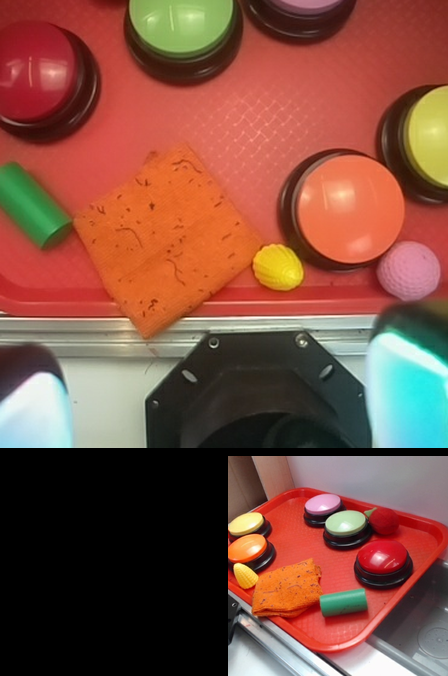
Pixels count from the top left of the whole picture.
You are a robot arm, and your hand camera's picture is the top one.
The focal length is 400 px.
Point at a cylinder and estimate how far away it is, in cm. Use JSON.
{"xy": [28, 204], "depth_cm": 26.1}
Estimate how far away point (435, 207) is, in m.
0.292
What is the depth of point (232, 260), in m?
0.273
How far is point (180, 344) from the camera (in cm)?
28.1
